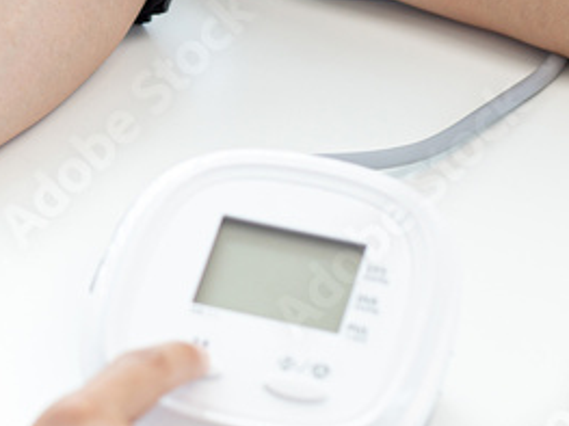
Can you see whether the spot at [381, 29] or the blood pressure monitor is farther from the camera? -> spot at [381, 29]
what depth is the spot at [167, 245] at
I need it in cm. Digits only. -> 70.6
Camera distance of the spot at [448, 178]? I need it in cm. Digits only. -> 80.0
Now find how far the blood pressure monitor at pixel [286, 316] is from the spot at [74, 171]. I need it in cm. Digits only. -> 13.9
